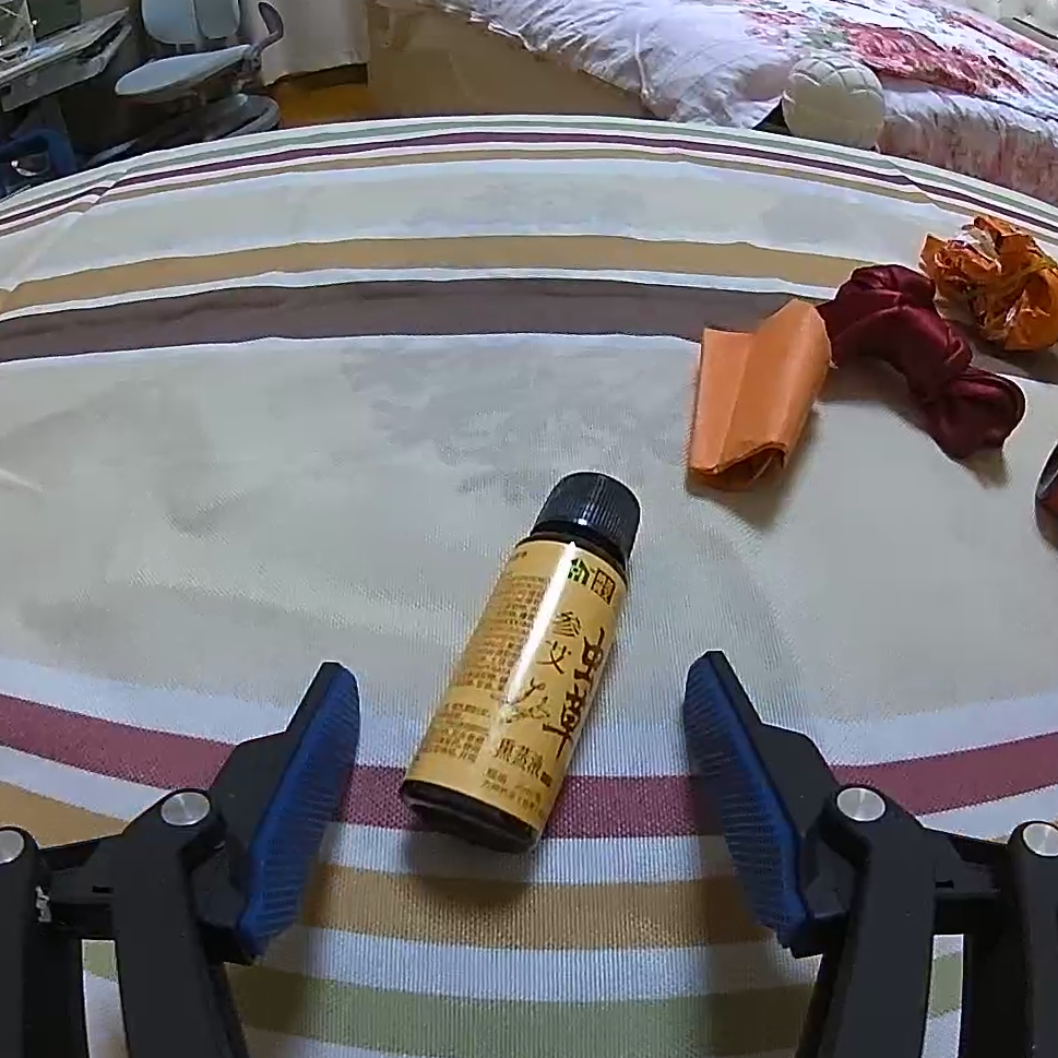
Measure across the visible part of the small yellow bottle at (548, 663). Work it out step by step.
Actual size ≈ 2.2 cm
Edges: (474, 631), (599, 685)
Apparent size = √((599 - 474)² + (685 - 631)²) = 136 px
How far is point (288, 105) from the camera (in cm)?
209.9
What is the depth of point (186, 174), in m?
0.285
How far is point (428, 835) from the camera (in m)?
0.104
